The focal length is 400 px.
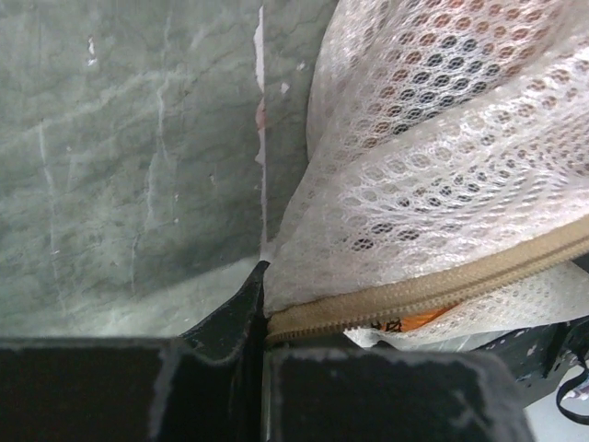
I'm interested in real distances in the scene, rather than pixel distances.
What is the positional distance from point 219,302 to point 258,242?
3.0 centimetres

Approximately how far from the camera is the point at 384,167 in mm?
82

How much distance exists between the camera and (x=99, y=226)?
128 millimetres

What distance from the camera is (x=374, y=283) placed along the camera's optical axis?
0.078 meters

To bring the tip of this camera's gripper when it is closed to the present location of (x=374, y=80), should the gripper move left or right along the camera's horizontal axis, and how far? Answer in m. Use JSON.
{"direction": "right", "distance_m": 0.025}

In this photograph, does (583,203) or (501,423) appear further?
(583,203)

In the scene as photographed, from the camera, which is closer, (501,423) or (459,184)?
(501,423)

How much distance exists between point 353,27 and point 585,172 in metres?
0.080

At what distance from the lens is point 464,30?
0.086 m

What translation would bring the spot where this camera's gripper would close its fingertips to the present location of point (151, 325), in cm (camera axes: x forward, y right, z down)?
(0.5, -5.0, 2.2)

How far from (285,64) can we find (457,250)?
87mm

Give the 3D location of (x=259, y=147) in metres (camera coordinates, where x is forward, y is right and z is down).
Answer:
(0.141, -0.013, -0.026)

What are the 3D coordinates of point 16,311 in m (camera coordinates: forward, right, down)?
(0.128, -0.091, 0.030)

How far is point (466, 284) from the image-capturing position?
7.2cm

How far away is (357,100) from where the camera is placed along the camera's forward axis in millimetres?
97

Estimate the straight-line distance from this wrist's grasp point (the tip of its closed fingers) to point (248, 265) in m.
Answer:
0.018

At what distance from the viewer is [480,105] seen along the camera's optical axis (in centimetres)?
7.9

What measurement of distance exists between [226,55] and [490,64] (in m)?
0.075

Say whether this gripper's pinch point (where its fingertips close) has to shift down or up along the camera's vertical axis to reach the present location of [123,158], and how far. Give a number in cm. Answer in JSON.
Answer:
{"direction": "up", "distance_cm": 3.8}

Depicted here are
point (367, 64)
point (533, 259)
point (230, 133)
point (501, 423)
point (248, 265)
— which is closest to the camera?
point (501, 423)

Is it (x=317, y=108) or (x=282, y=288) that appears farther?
(x=317, y=108)

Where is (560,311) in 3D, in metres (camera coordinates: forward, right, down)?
(0.171, 0.116, 0.040)

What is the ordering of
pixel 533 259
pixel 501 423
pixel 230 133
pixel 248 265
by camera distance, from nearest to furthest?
1. pixel 501 423
2. pixel 533 259
3. pixel 230 133
4. pixel 248 265

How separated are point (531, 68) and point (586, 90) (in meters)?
0.012

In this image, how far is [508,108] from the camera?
0.254ft

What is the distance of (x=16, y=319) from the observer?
0.130 metres
